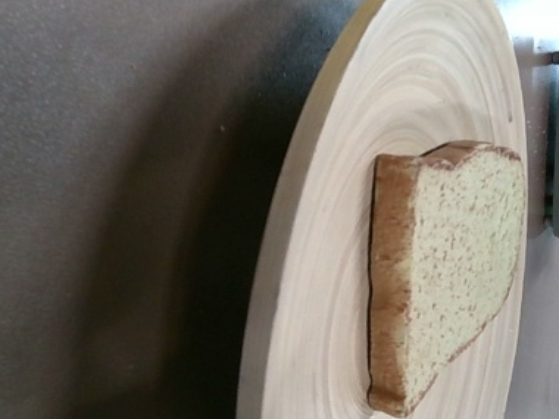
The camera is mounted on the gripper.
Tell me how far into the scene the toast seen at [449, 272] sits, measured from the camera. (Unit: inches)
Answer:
10.5 in
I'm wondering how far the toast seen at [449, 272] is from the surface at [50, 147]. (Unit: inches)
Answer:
7.5 in
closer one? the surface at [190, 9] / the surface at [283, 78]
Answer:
the surface at [190, 9]
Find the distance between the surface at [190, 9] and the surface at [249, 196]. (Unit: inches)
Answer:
2.4 in
